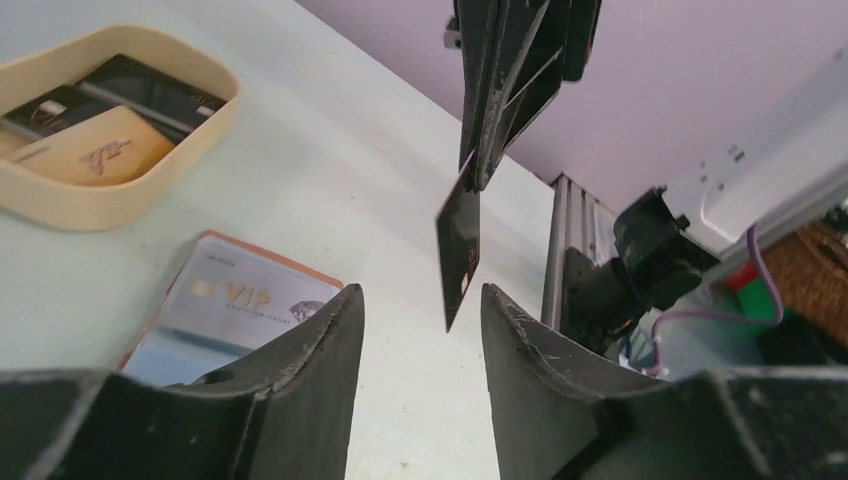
If this image were split down the middle into two tiles, which tile would lack the part of the beige oval tray at x=72, y=207, left or right? Right
Which half of the photo, right or left, would you crop off to get rid of the part of the beige oval tray at x=72, y=207? Left
